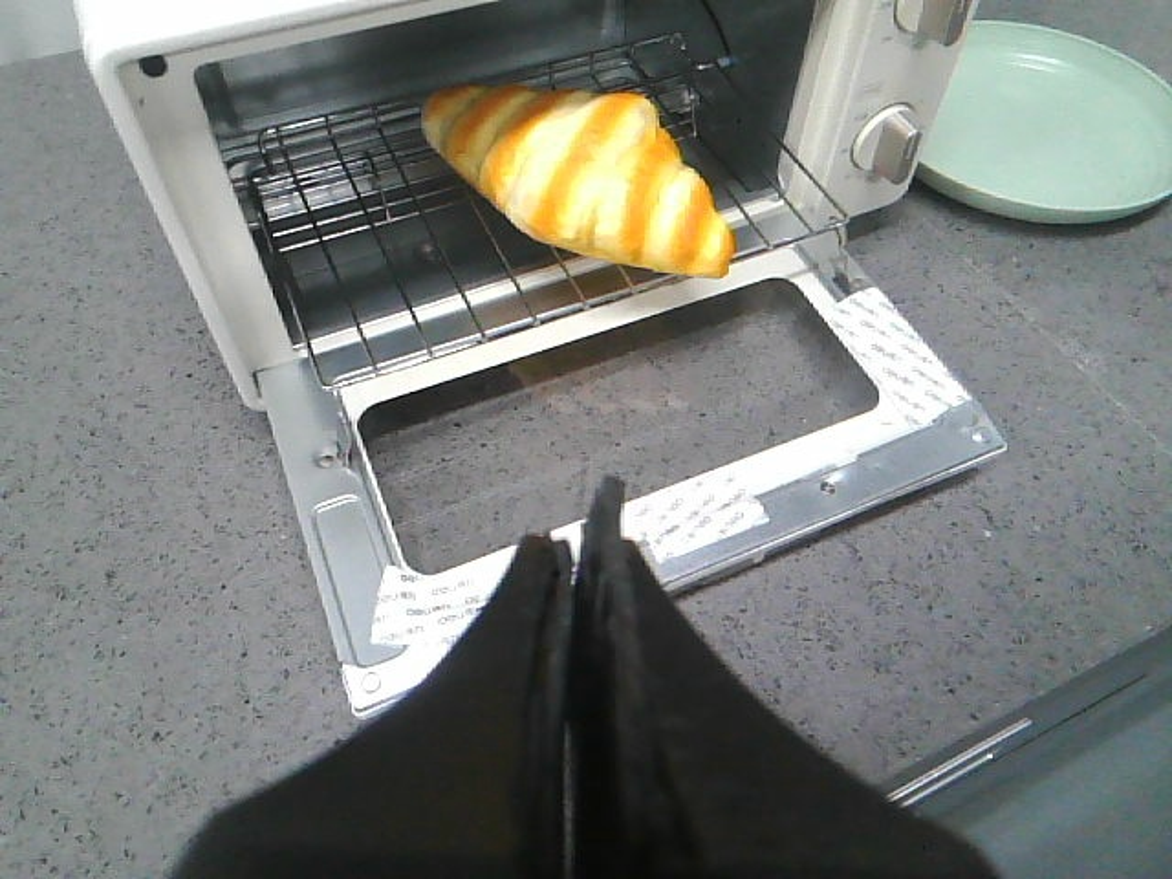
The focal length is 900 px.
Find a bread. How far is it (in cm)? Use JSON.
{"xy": [583, 169], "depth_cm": 36.6}
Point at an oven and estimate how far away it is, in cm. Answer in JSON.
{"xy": [453, 374], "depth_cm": 40.2}
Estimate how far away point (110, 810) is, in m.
0.322
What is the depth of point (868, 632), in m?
0.369
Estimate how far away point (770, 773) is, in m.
0.066
